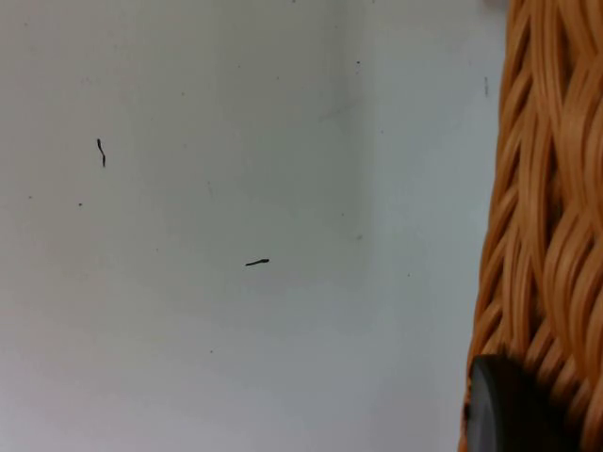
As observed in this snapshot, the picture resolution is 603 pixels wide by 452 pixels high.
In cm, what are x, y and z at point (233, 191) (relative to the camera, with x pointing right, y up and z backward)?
(-3.9, 2.5, -31.4)

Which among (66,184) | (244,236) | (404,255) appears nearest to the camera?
(66,184)

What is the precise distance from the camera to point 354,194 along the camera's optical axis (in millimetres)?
348

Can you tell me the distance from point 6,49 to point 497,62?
28.0cm

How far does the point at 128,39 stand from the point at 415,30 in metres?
0.165

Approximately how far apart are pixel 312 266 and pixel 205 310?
0.223ft

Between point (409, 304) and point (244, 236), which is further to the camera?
point (409, 304)

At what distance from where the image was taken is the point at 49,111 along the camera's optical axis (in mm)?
272

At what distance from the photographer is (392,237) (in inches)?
14.38

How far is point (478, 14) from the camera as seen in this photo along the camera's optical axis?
0.359 m

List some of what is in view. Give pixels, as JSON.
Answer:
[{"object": "weave", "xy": [546, 217]}]

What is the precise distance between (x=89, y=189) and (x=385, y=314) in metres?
0.196

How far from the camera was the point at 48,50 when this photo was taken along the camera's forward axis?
0.267 m

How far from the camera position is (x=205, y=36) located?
0.292 m

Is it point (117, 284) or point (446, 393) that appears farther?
point (446, 393)

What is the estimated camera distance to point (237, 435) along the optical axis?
1.139 ft

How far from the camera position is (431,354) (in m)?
0.396

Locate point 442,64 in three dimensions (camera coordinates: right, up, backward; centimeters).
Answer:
(8.4, 10.5, -35.5)
